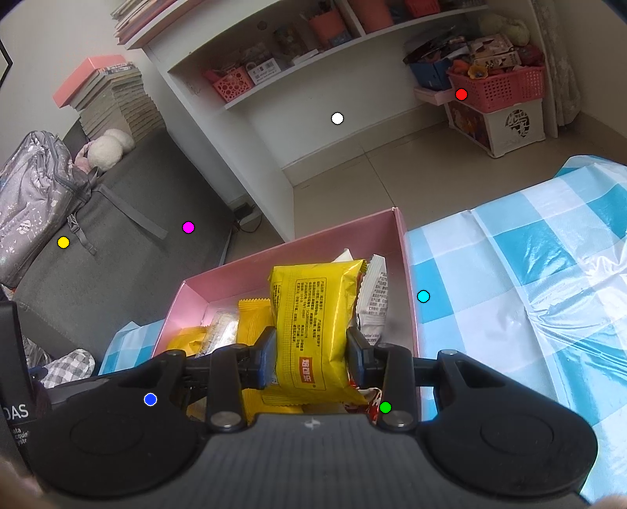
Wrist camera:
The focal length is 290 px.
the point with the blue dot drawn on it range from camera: 0.058 m
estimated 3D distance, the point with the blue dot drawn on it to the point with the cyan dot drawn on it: 0.195 m
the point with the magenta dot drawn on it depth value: 0.846 m
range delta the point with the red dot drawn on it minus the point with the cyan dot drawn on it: 0.492 m
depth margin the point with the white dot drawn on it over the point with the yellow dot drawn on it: 0.593 m
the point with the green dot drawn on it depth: 0.062 m
